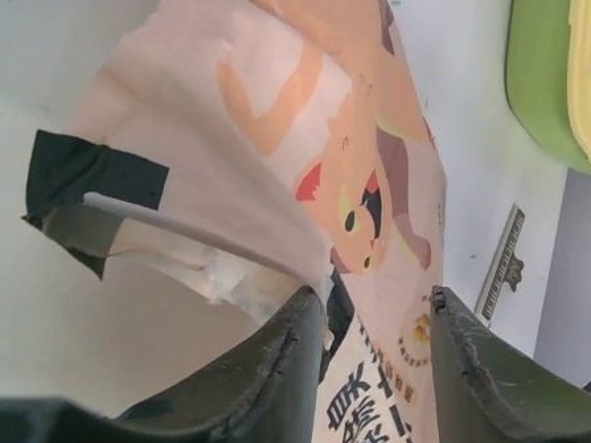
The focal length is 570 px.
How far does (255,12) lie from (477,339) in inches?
4.77

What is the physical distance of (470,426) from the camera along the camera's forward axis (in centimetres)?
7.8

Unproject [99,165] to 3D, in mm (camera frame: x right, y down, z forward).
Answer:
(-45, -13, 141)

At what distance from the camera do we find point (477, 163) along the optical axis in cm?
53.4

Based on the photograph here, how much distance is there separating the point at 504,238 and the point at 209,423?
1.938 feet

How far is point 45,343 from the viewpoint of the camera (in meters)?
0.229

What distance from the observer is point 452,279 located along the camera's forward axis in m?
0.515

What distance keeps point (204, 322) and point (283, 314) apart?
0.172 meters

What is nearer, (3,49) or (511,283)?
(3,49)

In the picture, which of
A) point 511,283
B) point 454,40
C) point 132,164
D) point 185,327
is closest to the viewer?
point 132,164

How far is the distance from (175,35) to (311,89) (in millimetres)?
45

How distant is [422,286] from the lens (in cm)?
25.9

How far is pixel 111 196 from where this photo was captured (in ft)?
0.456

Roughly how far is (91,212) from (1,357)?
0.105m

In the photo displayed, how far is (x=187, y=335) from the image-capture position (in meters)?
0.280

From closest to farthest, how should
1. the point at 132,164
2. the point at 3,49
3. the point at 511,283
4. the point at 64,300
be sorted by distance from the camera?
1. the point at 132,164
2. the point at 3,49
3. the point at 64,300
4. the point at 511,283

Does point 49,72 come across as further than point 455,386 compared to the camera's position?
Yes

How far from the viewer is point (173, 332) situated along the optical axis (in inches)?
10.80

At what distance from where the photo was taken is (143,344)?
0.262m

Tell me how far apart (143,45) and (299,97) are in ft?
0.155

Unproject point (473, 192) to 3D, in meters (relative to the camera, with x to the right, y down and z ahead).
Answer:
(0.173, -0.028, 0.533)

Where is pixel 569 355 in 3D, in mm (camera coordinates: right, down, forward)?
(403, 197, 784)

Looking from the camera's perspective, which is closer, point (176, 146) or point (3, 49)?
point (176, 146)
